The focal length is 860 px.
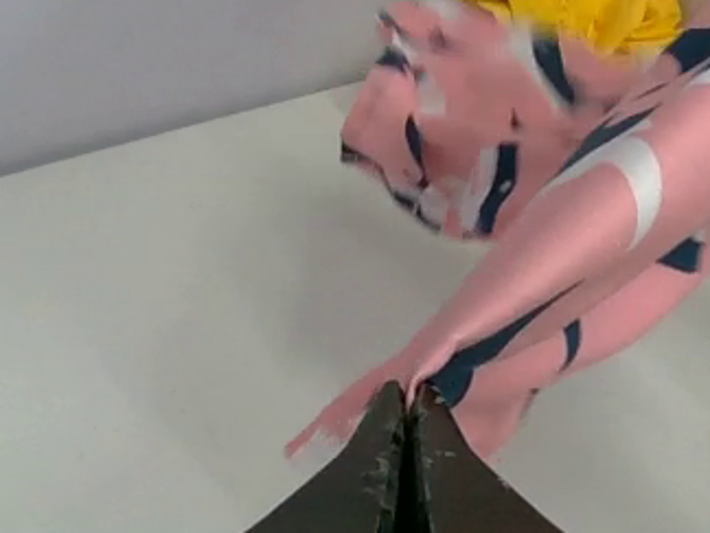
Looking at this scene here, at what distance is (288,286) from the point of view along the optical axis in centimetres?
80.3

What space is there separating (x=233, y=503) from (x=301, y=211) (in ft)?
1.08

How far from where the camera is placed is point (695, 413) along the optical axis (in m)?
0.76

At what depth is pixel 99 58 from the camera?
32.57 inches

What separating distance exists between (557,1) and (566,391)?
0.46 m

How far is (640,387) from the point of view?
774 millimetres

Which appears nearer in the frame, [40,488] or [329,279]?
[40,488]

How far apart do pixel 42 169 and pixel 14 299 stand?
0.17 metres

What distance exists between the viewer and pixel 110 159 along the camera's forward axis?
88.8 cm

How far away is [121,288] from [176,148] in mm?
200

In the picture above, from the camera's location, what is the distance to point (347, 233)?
86.1cm

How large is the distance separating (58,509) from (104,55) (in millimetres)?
426

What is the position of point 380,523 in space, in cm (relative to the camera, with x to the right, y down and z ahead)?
(0.3, 2.6, 8.6)

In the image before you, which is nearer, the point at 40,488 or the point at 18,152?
the point at 40,488

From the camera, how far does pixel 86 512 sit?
0.62m

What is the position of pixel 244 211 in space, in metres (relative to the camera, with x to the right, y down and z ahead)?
(-0.109, -0.055, 0.864)

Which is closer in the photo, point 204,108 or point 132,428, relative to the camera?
point 132,428

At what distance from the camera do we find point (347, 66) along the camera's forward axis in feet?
3.36

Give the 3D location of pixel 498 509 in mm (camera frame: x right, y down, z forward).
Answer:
(15, 25, 87)

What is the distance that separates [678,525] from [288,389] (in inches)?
13.39

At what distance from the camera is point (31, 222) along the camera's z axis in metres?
0.81
